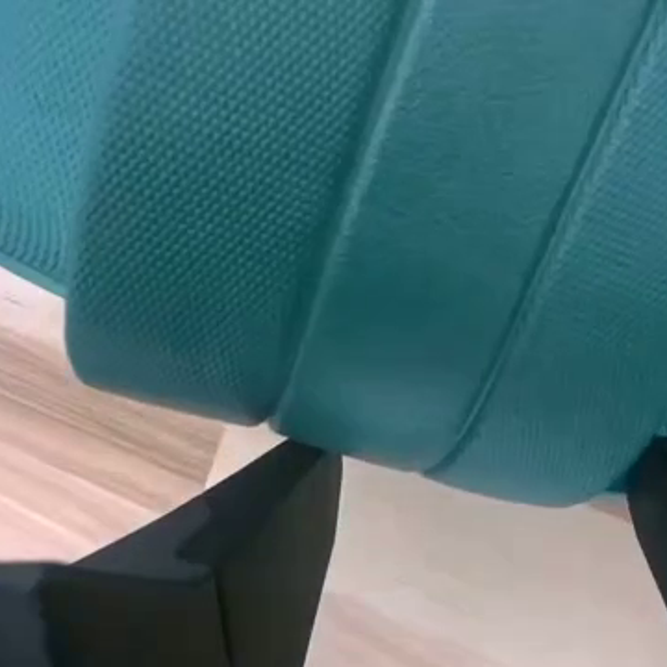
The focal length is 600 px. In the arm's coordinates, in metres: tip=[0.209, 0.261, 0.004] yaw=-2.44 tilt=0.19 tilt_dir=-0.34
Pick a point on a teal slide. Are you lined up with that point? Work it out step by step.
Teal slide: pixel (488, 238)
Spot straight below the gripper: (482, 437)
Error right in the image ≈ 0.001 m
Error up in the image ≈ 0.036 m
Image right, in the arm's axes = (cos(yaw), sin(yaw)) = (cos(-2.44), sin(-2.44)) = (-0.764, -0.645)
Image up, in the arm's axes = (-sin(yaw), cos(yaw)) = (0.645, -0.764)
Move = error right * image right + error up * image up = 0.001 * (-0.764, -0.645) + 0.036 * (0.645, -0.764) = (0.022, -0.028) m
New position = tip + move = (0.209, 0.261) + (0.022, -0.028) = (0.231, 0.233) m
Length of the move = sqrt(0.022^2 + (-0.028)^2) = 0.036 m
Lined up (within 0.02 m)? 0.036 >= 0.02, so no
